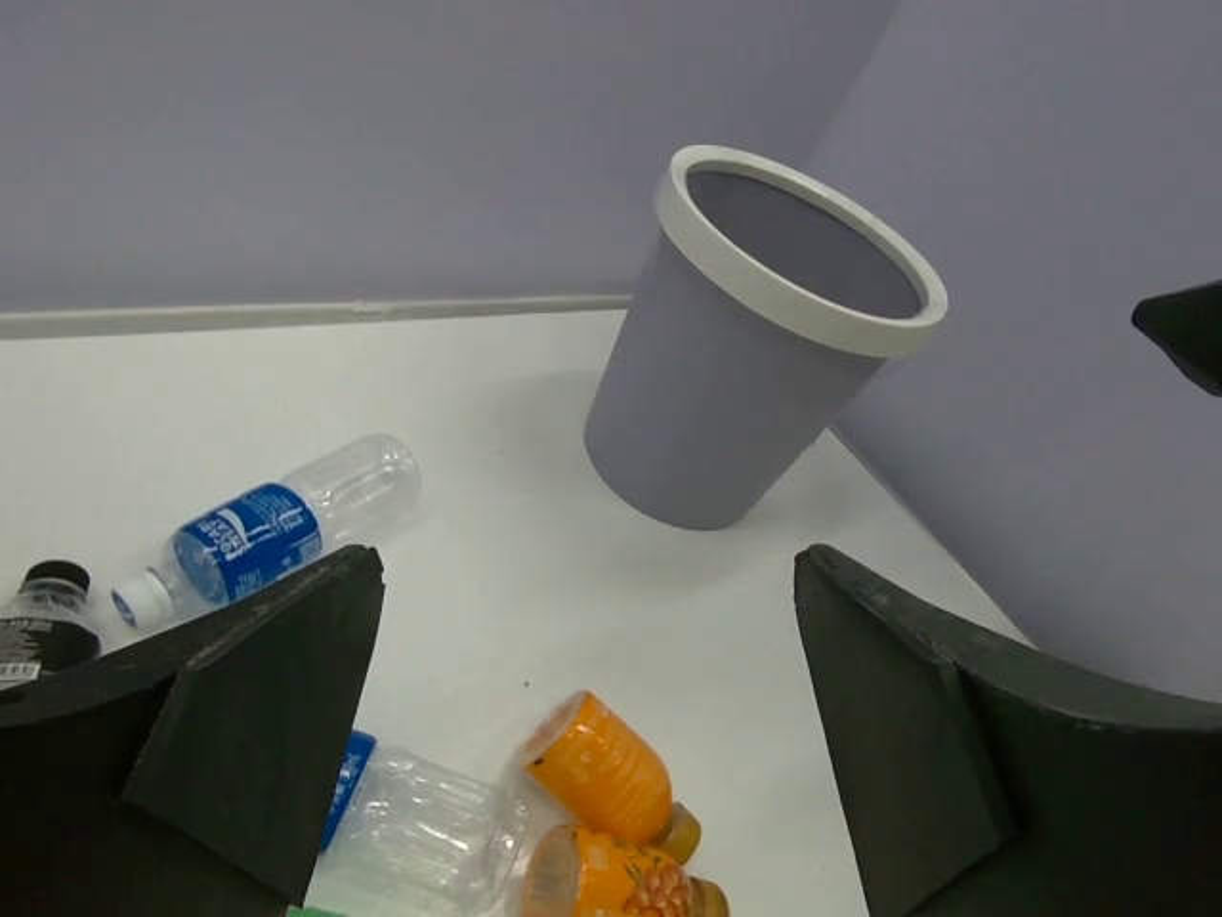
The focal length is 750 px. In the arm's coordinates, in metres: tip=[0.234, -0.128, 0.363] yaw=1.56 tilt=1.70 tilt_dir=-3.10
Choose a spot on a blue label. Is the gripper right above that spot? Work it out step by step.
Blue label: at (260, 535)
Where the gripper would land: below the image
Error right in the image ~ -0.113 m
Error up in the image ~ 0.214 m
Image right, in the arm's axes = (cos(yaw), sin(yaw)) = (cos(1.56), sin(1.56)) = (0.011, 1.000)
Image up, in the arm's axes = (-sin(yaw), cos(yaw)) = (-1.000, 0.011)
Move = error right * image right + error up * image up = -0.113 * (0.011, 1.000) + 0.214 * (-1.000, 0.011) = (-0.215, -0.111) m
New position = tip + move = (0.234, -0.128) + (-0.215, -0.111) = (0.019, -0.239) m
Length of the move = sqrt((-0.215)**2 + (-0.111)**2) = 0.242 m
Lined up (within 0.02 m)? 0.242 >= 0.02, so no
